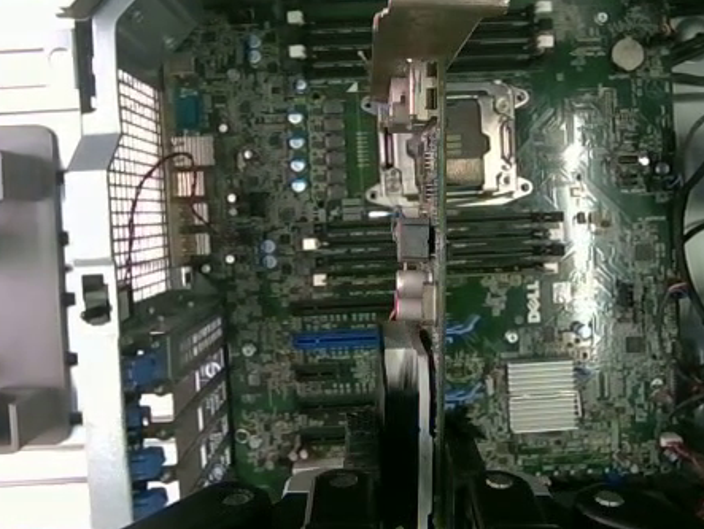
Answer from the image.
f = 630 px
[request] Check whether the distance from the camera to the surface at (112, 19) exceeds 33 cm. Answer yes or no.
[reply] No
